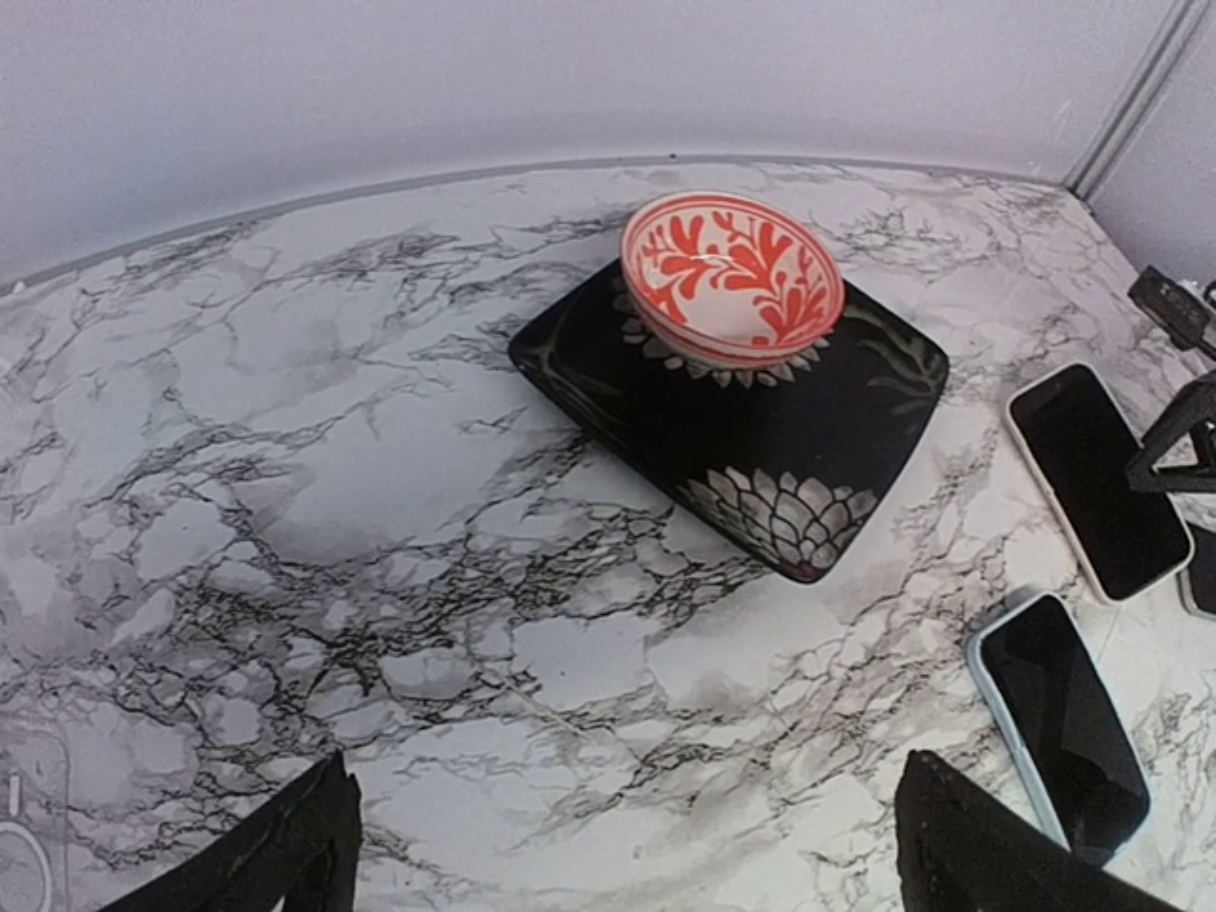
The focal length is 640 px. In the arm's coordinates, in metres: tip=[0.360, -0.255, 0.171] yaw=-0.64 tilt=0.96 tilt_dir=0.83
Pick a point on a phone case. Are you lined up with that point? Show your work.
Phone case: at (1015, 432)
Where the gripper would land if lowered vertically: (571, 803)
Gap right in the picture: about 0.275 m
Gap up in the picture: about 0.195 m
Picture right, in the arm's axes = (cos(yaw), sin(yaw)) = (cos(-0.64), sin(-0.64)) = (0.802, -0.597)
Picture up, in the arm's axes = (-sin(yaw), cos(yaw)) = (0.597, 0.802)
Move = gap right * picture right + gap up * picture up = 0.275 * (0.802, -0.597) + 0.195 * (0.597, 0.802) = (0.337, -0.008) m
Target = tip + move = (0.360, -0.255) + (0.337, -0.008) = (0.697, -0.263) m
Length of the move = sqrt(0.337^2 + (-0.008)^2) = 0.337 m
Lined up (within 0.02 m)? 0.337 >= 0.02, so no
